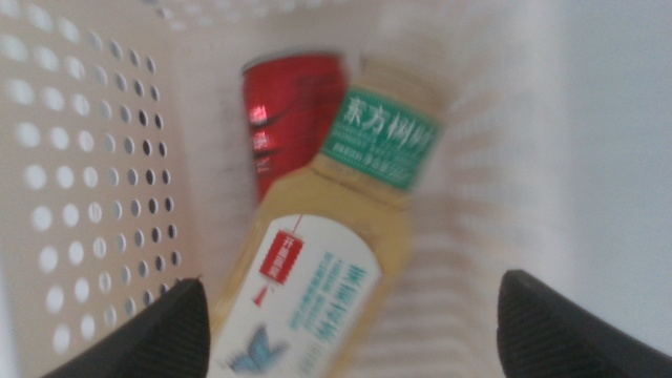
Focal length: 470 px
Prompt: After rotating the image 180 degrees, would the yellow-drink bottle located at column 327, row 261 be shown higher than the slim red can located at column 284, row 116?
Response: yes

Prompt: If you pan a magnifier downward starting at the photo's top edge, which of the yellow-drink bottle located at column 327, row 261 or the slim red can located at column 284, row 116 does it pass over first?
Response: the slim red can

